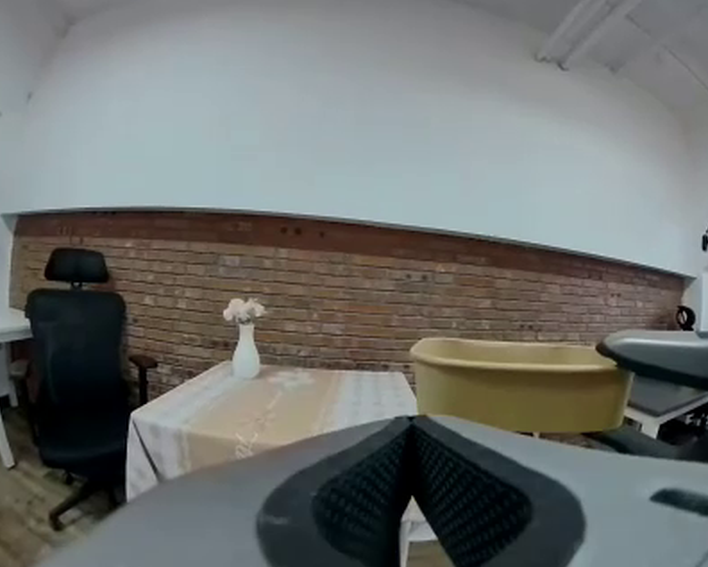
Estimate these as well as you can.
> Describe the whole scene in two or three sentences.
The room has a wall that is brick on its lower part and plain white above, with a wood-look floor. A table with a patterned beige and white cloth holds a white vase of pale flowers, between a black office chair on the left and a yellow tub on the right. The grey and black gripper fills the bottom of the view.
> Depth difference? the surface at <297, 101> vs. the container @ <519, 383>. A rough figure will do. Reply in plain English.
Close to 111 cm.
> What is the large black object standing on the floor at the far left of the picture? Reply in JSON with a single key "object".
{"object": "office chair"}
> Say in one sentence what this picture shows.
A gripper's view of a room with a cloth-covered table holding a white vase of flowers, a black office chair to the left and a yellow tub to the right.
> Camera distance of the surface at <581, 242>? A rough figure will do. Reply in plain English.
123 cm, roughly.
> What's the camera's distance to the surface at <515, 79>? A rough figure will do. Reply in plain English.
Its depth is about 125 cm.
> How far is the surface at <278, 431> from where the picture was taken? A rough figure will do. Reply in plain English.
The surface at <278, 431> sits about 64 cm away.
